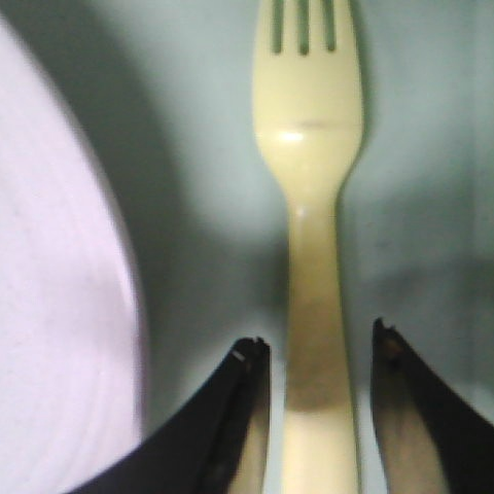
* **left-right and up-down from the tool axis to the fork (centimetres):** left: 0, then up: 6
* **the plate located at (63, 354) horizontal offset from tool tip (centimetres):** left: 7
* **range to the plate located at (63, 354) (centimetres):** 14
